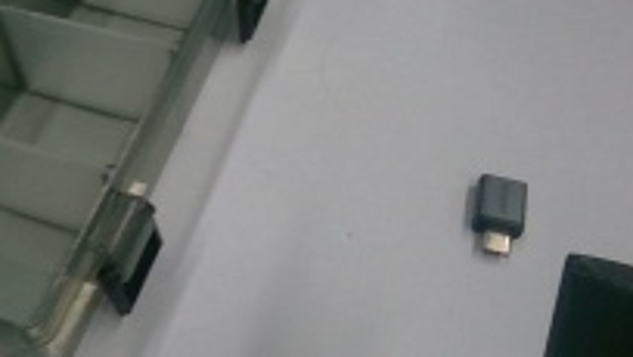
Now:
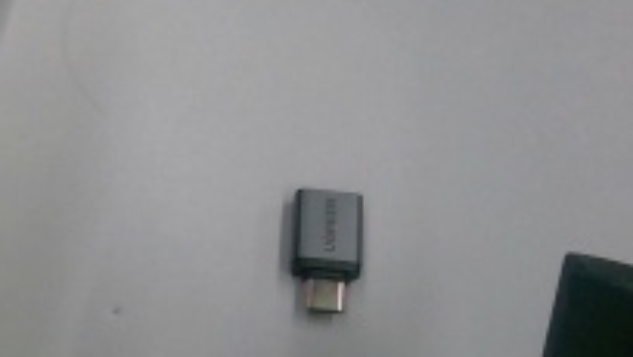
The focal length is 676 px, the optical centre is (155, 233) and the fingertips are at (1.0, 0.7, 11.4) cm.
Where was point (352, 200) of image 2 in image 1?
[520, 186]
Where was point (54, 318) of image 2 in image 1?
[306, 233]
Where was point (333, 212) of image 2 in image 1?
[506, 192]
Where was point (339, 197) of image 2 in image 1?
[511, 182]
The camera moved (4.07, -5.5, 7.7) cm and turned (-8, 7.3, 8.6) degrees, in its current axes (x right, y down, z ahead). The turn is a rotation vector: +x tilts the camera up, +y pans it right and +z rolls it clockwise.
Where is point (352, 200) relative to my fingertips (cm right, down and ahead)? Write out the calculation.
Match in image 1: (520, 186)
Lens distortion: small
With the camera's turn undone = (520, 186) rotated by (8, -7.3, -8.6) degrees = (405, 49)
Disparity in y = 49 - 200 = -151 px
Pixels from centre = 49 - 233 = -184 px
Depth = (focal length × move down - pixels from centre × move ahead) / disparity = (676 × (-5.5) - (-184) × 7.7) / (-151) = (-3718 - (-1416.8)) / (-151) = -2301.2 / (-151) = 15.2 cm
Right of the camera = (x - centre x) × depth / focal length = (352 - 155) × 15.2 / 676 = 4.4 cm
Down from the camera = (y - centre y) × depth / focal length = (200 - 233) × 15.2 / 676 = -0.7 cm
Offset = (right, down, depth) - fingertips = (4.4, -0.7, 15.2) - (1.0, 0.7, 11.4) = (3.4, -1.4, 3.8) cm
Between the fingers? no
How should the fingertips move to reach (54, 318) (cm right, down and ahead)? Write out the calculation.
Match in image 1: (306, 233)
Lens distortion: small
With the camera's turn undone = (306, 233) rotated by (8, -7.3, -8.6) degrees = (210, 123)
Disparity in y = 123 - 318 = -195 px
Pixels from centre = 123 - 233 = -110 px
Depth = (focal length × move down - pixels from centre × move ahead) / disparity = (676 × (-5.5) - (-110) × 7.7) / (-195) = (-3718 - (-847)) / (-195) = -2871 / (-195) = 14.7 cm
Right of the camera = (x - centre x) × depth / focal length = (54 - 155) × 14.7 / 676 = -2.2 cm
Down from the camera = (y - centre y) × depth / focal length = (318 - 233) × 14.7 / 676 = 1.8 cm
Offset = (right, down, depth) - fingertips = (-2.2, 1.8, 14.7) - (1.0, 0.7, 11.4) = (-3.2, 1.1, 3.3) cm
Between the fingers? no
